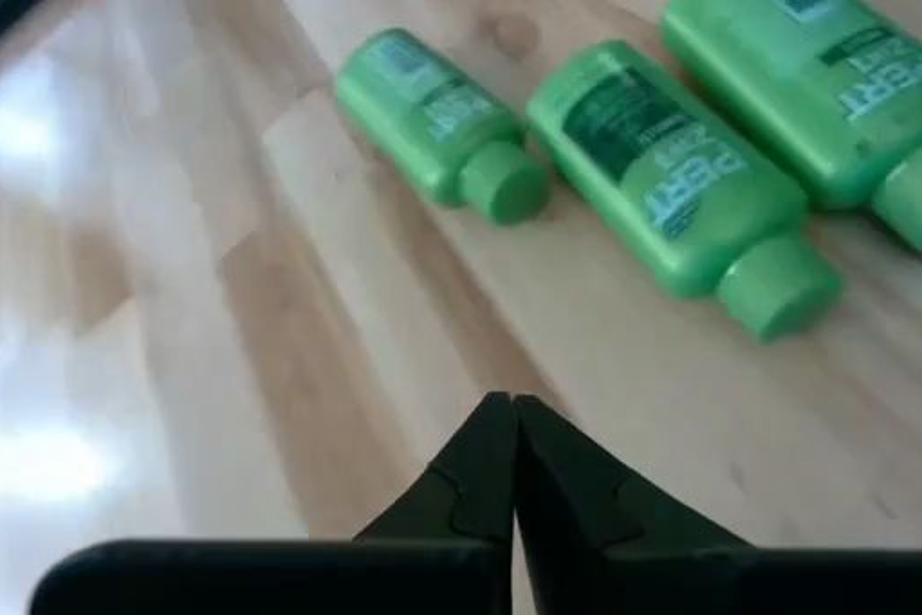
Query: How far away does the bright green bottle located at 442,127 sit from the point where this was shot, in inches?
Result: It's about 7.2 inches away.
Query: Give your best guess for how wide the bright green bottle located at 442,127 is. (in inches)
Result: About 1.5 inches.
